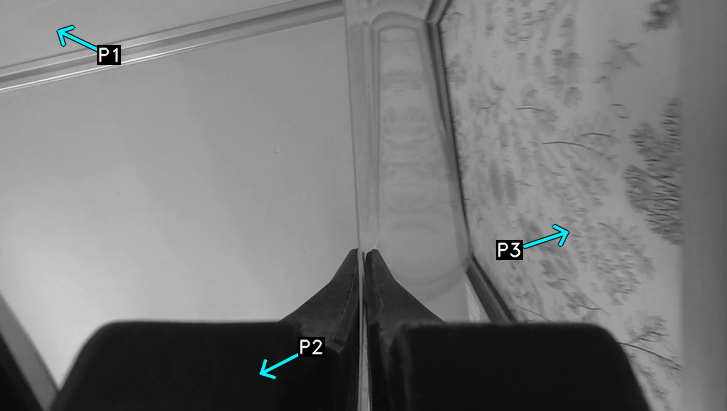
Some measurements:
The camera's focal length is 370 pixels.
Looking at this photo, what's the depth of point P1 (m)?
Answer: 0.560 m
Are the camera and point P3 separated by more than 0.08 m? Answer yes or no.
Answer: yes
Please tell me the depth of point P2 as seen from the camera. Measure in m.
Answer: 0.031 m
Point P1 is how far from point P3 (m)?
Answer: 0.738 m
